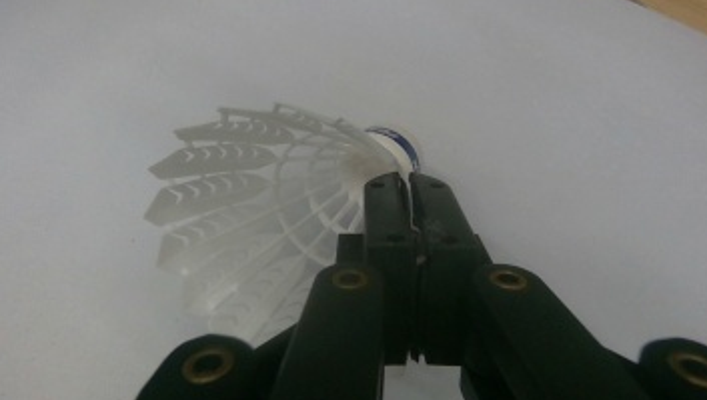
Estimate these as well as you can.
Q1. The spot at (529, 247) is how far from the camera (cm)?
A1. 17.4

Q2. Tell me how far it is between the spot at (1, 265) and the spot at (153, 355). Give it in cm.
A2. 6.3

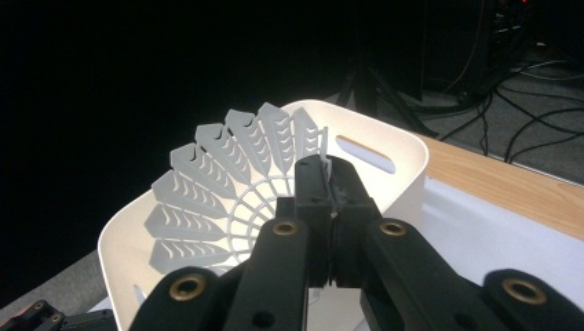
Q3. The spot at (188, 69) is how far from the camera (cm)?
A3. 114.4

Q4. Tell me how far it is between the spot at (61, 219) and the bin at (405, 156). Give it in cm.
A4. 128.8

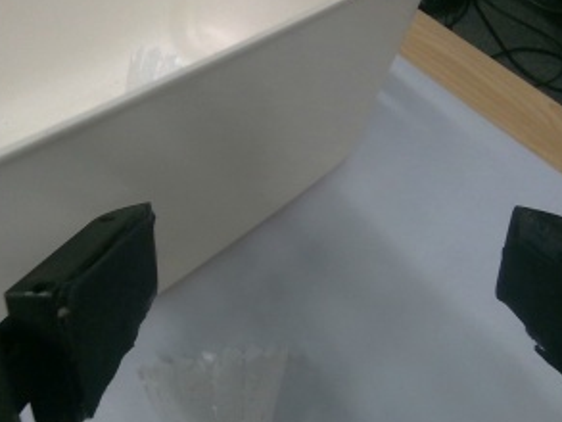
Q5. The spot at (468, 288) is how far from the camera (cm)?
A5. 24.4

Q6. Tell me how far it is between the spot at (204, 233) and the spot at (139, 225). Give it in cm.
A6. 10.5

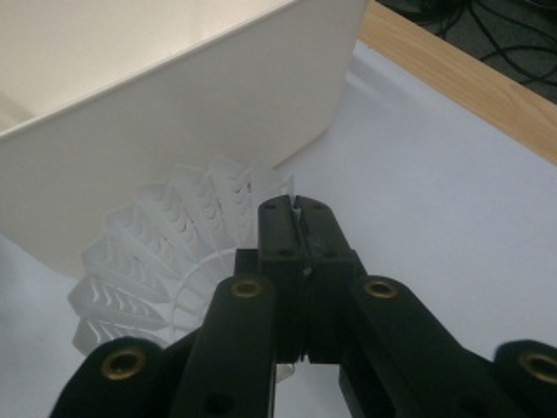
Q7. The white plastic shuttlecock at (164, 253) is how far from the camera (cm)?
A7. 16.0

Q8. Tell me how far it is between the white bin at (147, 112) and the spot at (232, 347). Give it in cm.
A8. 12.6

